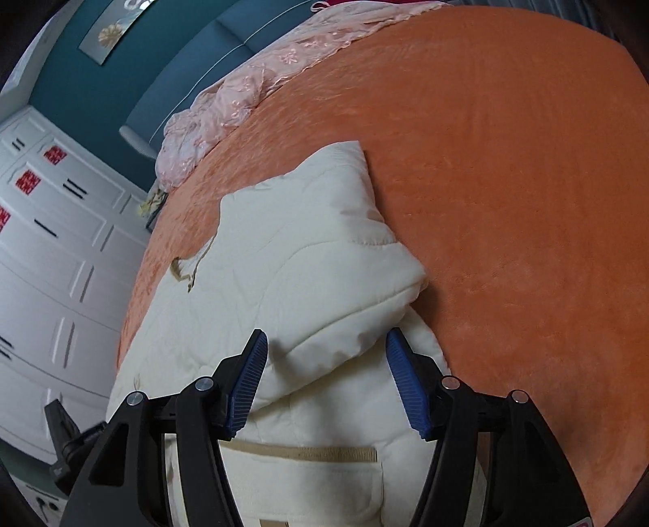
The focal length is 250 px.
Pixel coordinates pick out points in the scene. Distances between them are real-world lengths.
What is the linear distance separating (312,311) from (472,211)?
0.436ft

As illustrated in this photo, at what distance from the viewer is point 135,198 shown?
1545mm

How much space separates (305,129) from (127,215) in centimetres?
179.5

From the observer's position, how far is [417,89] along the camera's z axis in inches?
10.53

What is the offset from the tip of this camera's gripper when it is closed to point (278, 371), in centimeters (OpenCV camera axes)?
(-2.7, 1.9, 0.3)

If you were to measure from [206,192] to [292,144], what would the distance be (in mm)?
349

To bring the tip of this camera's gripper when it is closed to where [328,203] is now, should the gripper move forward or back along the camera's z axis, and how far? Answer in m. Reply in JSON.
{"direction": "forward", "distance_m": 0.045}

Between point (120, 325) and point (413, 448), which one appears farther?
point (120, 325)

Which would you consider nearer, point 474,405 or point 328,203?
point 474,405

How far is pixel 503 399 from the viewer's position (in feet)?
0.21

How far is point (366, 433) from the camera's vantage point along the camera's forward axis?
106 millimetres

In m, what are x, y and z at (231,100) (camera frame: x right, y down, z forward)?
(-0.417, -0.765, 0.864)

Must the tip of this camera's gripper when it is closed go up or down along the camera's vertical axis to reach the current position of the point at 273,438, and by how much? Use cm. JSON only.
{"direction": "down", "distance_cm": 7.0}

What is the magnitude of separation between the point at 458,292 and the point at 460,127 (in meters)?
0.18

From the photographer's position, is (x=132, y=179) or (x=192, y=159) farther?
(x=132, y=179)

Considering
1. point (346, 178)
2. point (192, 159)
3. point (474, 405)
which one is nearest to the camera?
point (474, 405)

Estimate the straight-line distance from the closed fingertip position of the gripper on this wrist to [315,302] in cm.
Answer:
2.2

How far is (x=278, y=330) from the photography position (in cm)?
13.7

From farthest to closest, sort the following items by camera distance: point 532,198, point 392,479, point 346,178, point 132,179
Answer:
point 132,179 > point 346,178 > point 532,198 > point 392,479

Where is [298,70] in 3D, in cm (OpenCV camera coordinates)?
(-11.1, -84.2, 78.9)

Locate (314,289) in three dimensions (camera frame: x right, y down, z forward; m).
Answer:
(-0.006, 0.009, 0.138)

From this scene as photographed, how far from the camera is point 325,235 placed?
158 millimetres

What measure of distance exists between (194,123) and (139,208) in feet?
3.43

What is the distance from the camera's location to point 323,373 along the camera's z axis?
129 mm

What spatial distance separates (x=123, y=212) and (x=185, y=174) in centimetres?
92.8

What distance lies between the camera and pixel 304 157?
1.114 feet

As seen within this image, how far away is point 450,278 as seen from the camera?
147mm
